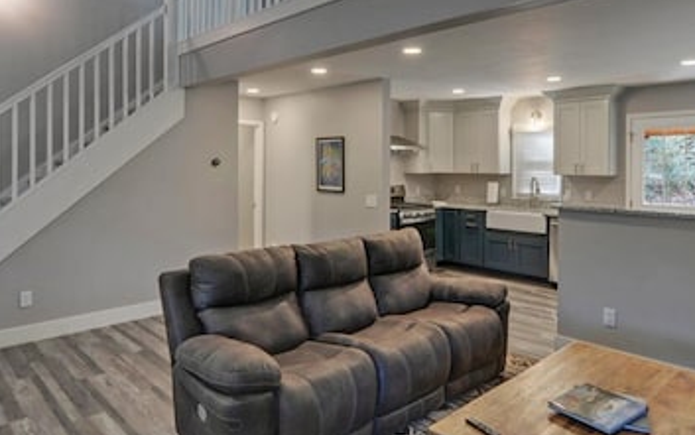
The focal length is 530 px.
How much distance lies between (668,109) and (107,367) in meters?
6.07

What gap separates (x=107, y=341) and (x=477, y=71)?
158 inches

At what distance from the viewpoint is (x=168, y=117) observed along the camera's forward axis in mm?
5104

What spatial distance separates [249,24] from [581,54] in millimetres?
2709

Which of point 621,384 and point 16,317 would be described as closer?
point 621,384

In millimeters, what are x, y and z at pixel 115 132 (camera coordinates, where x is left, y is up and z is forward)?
(2063, 779, 4786)

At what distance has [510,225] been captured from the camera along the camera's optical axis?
6494 mm

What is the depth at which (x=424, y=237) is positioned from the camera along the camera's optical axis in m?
7.43

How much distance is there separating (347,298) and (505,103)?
15.7 feet

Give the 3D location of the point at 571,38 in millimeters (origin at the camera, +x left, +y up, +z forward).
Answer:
(-1584, 1265, 3527)

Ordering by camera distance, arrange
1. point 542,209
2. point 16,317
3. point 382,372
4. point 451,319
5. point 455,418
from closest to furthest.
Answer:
point 455,418 < point 382,372 < point 451,319 < point 16,317 < point 542,209

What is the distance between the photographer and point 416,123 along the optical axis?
7.70m

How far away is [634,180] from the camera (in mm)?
6117

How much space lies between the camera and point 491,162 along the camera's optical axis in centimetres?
729

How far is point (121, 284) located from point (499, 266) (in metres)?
4.32

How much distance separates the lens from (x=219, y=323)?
2.91m

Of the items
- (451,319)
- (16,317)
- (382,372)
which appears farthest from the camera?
(16,317)

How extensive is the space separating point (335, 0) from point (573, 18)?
58.5 inches

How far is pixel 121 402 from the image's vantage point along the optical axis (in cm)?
347

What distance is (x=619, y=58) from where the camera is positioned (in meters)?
4.25

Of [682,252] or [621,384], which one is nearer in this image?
[621,384]

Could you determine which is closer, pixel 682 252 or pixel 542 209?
pixel 682 252

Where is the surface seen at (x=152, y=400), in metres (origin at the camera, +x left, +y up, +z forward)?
(1.18, -1.09, 3.49)
